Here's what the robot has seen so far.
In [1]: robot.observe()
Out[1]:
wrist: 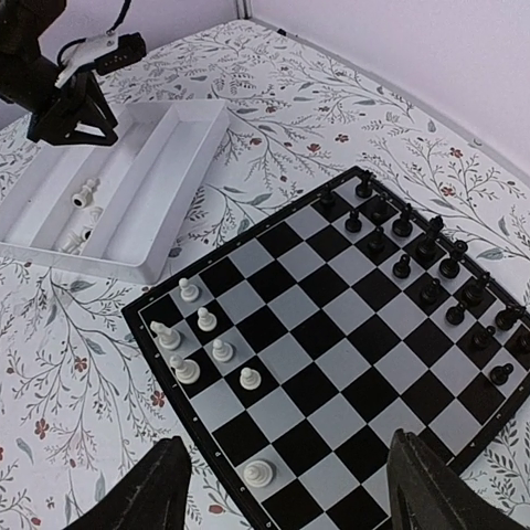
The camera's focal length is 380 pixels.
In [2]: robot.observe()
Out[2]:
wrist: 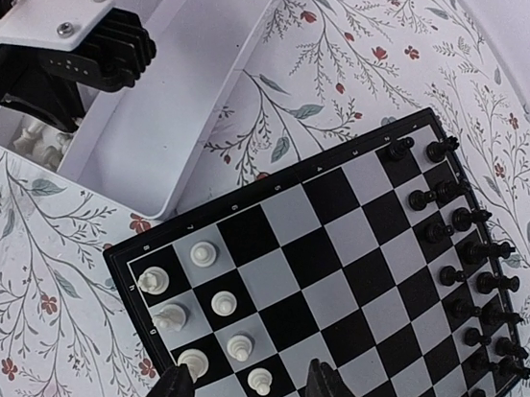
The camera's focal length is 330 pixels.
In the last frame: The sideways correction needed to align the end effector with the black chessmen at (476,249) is 18 cm to the right.
